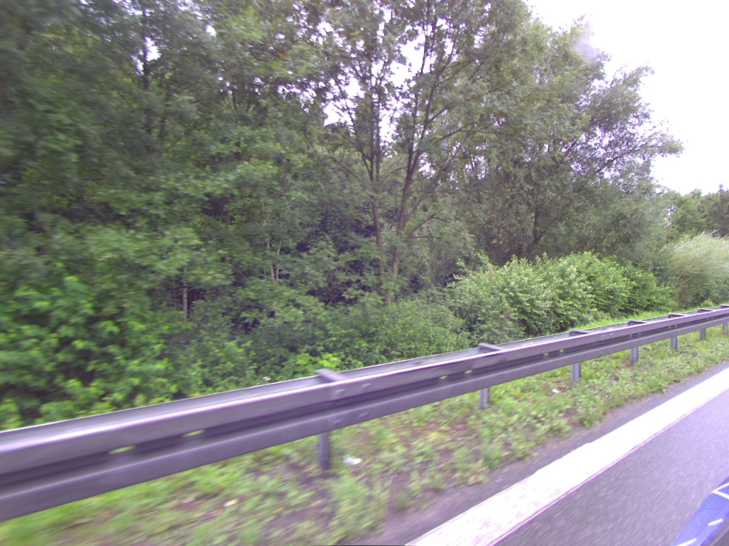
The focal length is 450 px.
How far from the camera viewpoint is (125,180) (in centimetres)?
727

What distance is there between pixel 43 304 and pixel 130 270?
3.91ft

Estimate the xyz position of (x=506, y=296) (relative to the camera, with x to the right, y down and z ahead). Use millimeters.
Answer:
(4445, 702, 14133)

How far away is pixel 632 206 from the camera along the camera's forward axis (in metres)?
19.1

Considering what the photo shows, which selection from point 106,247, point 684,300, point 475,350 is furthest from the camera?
point 684,300

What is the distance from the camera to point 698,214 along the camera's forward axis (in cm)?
4439

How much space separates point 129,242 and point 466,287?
1092 cm

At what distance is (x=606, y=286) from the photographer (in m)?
17.1

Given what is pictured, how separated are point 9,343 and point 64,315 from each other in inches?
26.4

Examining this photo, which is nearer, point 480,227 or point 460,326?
point 460,326

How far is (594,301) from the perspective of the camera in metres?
17.3

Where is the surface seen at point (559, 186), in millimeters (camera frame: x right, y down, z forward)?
(10051, -4311, 23272)

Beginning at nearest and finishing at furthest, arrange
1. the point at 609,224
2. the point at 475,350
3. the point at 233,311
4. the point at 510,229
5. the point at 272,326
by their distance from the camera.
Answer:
1. the point at 233,311
2. the point at 272,326
3. the point at 475,350
4. the point at 609,224
5. the point at 510,229

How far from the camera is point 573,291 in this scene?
54.4ft

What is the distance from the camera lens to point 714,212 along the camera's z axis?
154 ft

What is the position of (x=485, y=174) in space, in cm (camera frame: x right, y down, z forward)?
(602, -473, 2251)

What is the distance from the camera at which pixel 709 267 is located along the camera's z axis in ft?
80.1

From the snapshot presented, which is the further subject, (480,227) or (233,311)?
(480,227)

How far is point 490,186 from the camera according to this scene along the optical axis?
27.6m

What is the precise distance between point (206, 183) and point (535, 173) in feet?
60.7

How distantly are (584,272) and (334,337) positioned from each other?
12042 millimetres

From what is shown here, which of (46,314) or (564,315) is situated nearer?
(46,314)

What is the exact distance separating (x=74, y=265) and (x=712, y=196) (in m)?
66.2
